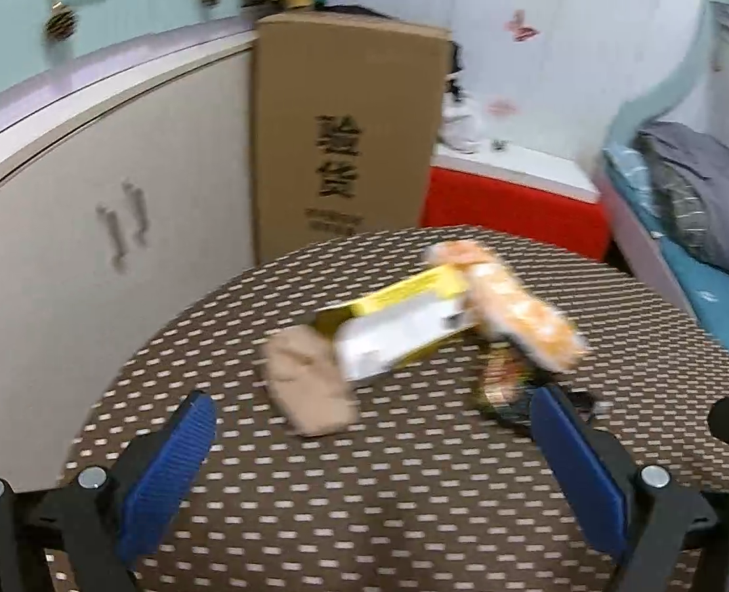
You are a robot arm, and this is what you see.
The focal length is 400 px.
depth of the spot at pixel (542, 110)
(A) 111.7in
(B) 55.1in
Answer:
(B) 55.1in
In terms of distance from the camera, does the spot at pixel (306, 152) exceed the spot at pixel (271, 390)?
(A) No
(B) Yes
Answer:
(B) Yes
Would the spot at pixel (357, 337) be farther from the viewpoint than the spot at pixel (655, 389)?
(A) No
(B) Yes
Answer:
(A) No
How far is the spot at pixel (645, 152) from where the picture was taken?
(A) 48.9in
(B) 27.0in
(C) 8.2in
(D) 14.9in
Answer:
(A) 48.9in
